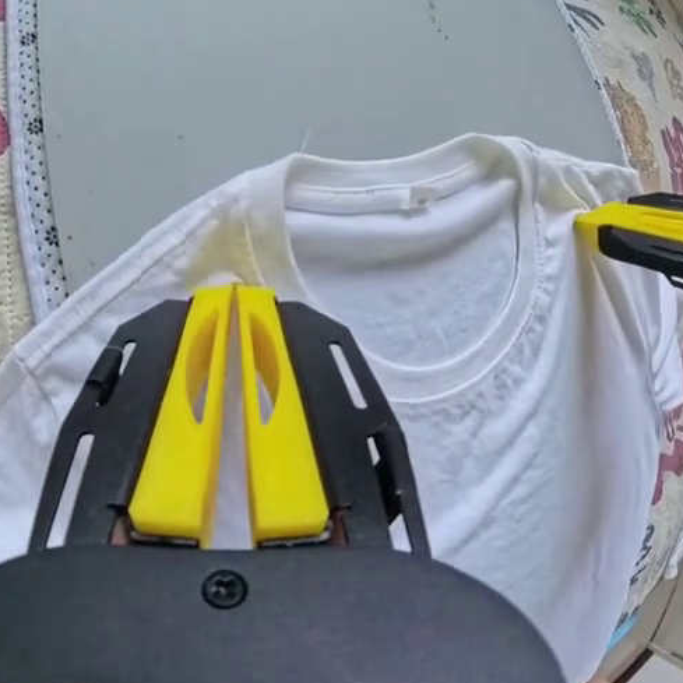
Estimate how far the white short sleeve shirt at (454, 382) lies from the point at (553, 120) in the physical scene. Give it in centimetres.
Somewhere around 22.7 cm.
Estimate how far from the lens the point at (481, 267) is. Give it in centimetres.
About 23.7 cm.
Need the closer of the point at (176, 45) and the point at (446, 85) to the camera.
Closer: the point at (176, 45)
Let me know the depth of the point at (362, 496). Give it in centimetres.
It's about 7.2 cm away.
Camera distance of the white short sleeve shirt at (454, 382) in centimetres?
Estimated at 23.5 cm.
